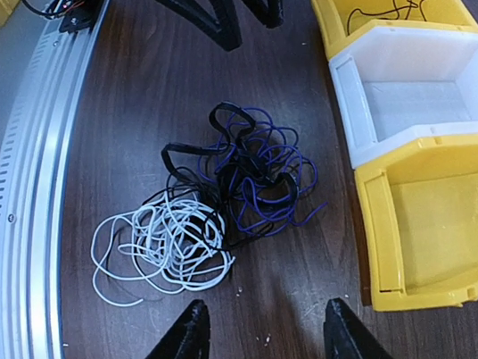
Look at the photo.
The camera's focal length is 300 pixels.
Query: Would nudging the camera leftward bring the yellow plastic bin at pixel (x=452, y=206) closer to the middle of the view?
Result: no
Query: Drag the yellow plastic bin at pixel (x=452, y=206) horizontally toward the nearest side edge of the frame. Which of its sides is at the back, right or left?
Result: left
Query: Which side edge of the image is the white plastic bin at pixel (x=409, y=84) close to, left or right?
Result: right
